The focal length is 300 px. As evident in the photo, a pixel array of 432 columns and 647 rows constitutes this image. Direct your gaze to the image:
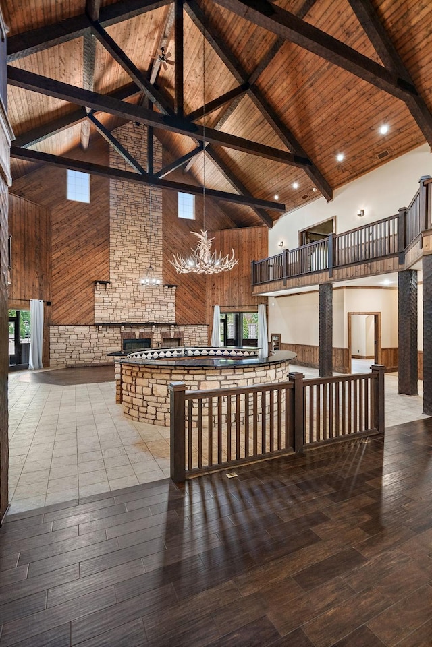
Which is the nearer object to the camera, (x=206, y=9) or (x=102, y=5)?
(x=102, y=5)

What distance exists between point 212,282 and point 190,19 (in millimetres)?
7699

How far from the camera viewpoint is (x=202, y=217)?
40.9 feet

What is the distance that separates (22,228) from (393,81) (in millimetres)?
9782

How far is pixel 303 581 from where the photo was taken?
5.41 ft

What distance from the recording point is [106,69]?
7.68 metres

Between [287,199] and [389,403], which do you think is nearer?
[389,403]

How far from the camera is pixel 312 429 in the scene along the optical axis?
314 centimetres

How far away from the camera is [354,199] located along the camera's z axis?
844 cm

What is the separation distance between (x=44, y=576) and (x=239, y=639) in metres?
1.14

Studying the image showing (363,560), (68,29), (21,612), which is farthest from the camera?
(68,29)

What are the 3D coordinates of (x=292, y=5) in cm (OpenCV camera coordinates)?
(155, -647, 606)

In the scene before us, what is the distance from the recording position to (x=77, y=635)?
53.6 inches

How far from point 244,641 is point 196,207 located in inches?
499

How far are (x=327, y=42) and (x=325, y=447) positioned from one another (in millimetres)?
6080

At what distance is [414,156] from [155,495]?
27.7 ft

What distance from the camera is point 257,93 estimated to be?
8.03 m

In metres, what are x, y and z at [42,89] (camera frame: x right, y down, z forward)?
(-3.22, -4.35, 5.54)

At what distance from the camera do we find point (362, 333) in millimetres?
12648

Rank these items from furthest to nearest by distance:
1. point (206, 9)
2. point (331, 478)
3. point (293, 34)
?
point (206, 9), point (293, 34), point (331, 478)

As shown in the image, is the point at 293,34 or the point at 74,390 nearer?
the point at 293,34

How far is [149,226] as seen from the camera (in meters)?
11.5

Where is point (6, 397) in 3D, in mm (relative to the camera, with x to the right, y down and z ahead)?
(-1659, 585, 2365)
